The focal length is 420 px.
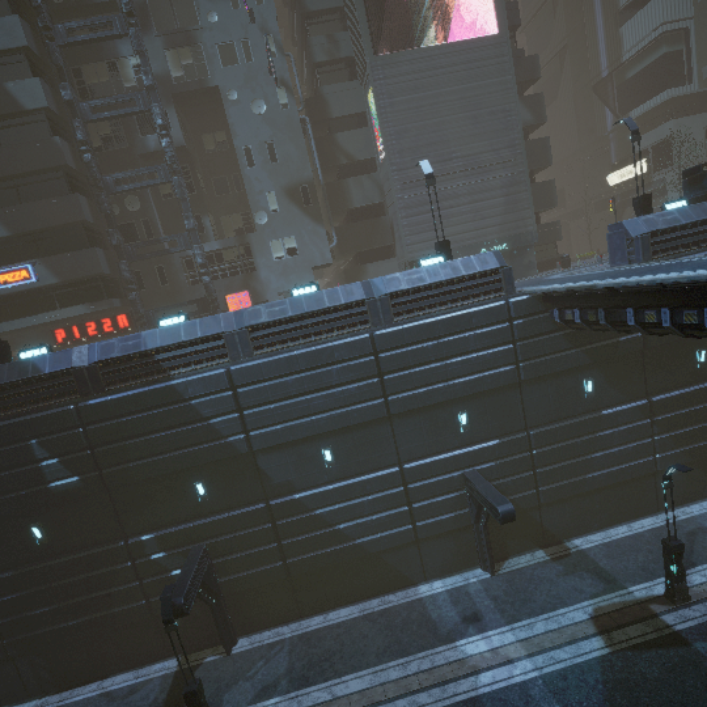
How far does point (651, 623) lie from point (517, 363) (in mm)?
10615

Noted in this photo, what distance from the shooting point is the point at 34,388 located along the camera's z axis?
645 inches

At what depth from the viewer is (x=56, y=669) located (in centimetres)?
1732

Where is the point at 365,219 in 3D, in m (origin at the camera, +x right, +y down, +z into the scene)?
(0.91, -9.70, 31.27)

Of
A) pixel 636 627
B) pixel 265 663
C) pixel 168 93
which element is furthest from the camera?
pixel 168 93

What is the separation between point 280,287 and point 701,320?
23093mm

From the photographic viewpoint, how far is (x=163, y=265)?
2800 cm

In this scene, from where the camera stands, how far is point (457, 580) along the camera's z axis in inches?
733

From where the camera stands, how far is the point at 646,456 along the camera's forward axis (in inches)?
770

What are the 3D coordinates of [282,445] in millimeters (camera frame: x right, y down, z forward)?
(-3021, 3956, 17548)

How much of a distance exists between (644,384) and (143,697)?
25.5 metres

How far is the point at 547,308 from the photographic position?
59.5 feet

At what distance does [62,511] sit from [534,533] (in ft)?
68.2

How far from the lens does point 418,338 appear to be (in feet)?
57.7

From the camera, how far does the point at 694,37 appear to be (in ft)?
125

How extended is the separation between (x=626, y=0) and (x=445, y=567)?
51.9m

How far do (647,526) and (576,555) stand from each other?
3.98 m

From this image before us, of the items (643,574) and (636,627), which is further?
(643,574)

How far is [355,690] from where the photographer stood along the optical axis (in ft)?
47.0

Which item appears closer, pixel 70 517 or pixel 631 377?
pixel 70 517

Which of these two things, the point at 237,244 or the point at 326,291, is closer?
the point at 326,291

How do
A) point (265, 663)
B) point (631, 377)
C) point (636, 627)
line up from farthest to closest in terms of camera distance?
point (631, 377) → point (265, 663) → point (636, 627)

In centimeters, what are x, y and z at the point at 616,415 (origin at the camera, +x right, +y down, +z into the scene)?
(1206, 291, 1907)
